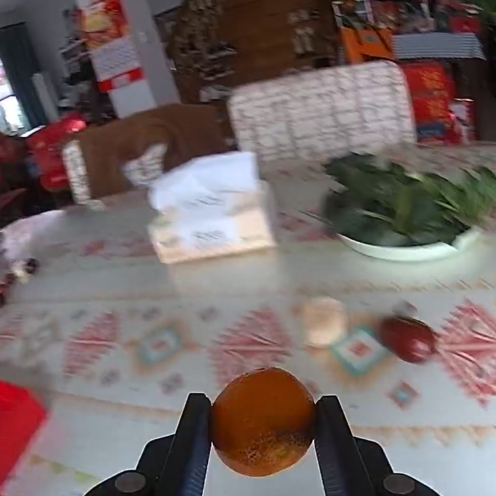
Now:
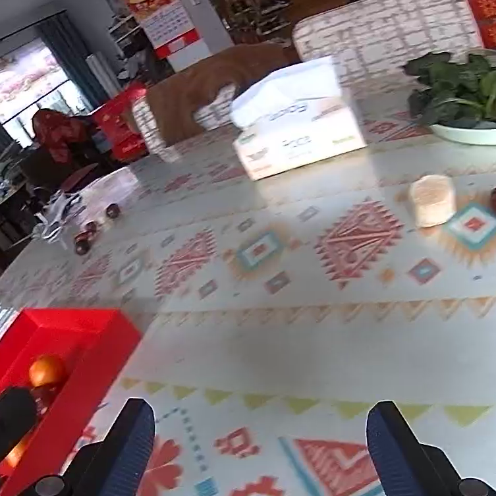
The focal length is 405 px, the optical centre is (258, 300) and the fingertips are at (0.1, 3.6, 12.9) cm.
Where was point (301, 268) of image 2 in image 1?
[194, 372]
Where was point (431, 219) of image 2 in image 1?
[319, 340]
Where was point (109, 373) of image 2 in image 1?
[16, 448]
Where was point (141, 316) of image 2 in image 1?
[49, 393]
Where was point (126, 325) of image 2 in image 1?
[34, 403]
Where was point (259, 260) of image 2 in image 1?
[159, 356]
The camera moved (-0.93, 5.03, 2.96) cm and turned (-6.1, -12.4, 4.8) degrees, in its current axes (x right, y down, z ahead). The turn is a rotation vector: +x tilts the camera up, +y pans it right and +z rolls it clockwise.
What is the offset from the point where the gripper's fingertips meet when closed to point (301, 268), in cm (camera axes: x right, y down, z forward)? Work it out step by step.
Same point in image 1: (194, 372)
Lens distortion: small
Corrected for the turn = (194, 372) rotated by (6.1, 12.4, -4.8) degrees = (287, 329)
Parallax in y = 329 − 268 = 61 px
Pixels from centre = 329 − 300 = 29 px
Depth = (focal length × move down − pixels from centre × move ahead) ÷ parallax = (405 × 5.03 − 29 × 2.96) ÷ 61 = (2037.15 − 85.84) ÷ 61 = 1951.31 ÷ 61 = 32.0 cm
Right of the camera = (x − centre x) × depth ÷ focal length = (301 − 258) × 32.0 ÷ 405 = 3.4 cm
Down from the camera = (y − centre y) × depth ÷ focal length = (268 − 300) × 32.0 ÷ 405 = -2.5 cm
From the fingertips = (right, down, depth) − fingertips = (3.4, -2.5, 32.0) − (0.1, 3.6, 12.9) = (3.3, -6.1, 19.1) cm
Between the fingers? no
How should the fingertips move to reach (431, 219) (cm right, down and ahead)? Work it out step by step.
Same point in image 1: (319, 340)
Lens distortion: too large to triangulate
Estimated depth ≈ 26.8 cm
Right of the camera ≈ 12.4 cm
Down from the camera ≈ -5.9 cm
From the fingertips = (right, down, depth) − fingertips = (12.4, -5.9, 26.8) − (0.1, 3.6, 12.9) = (12.3, -9.5, 13.9) cm
Between the fingers? no
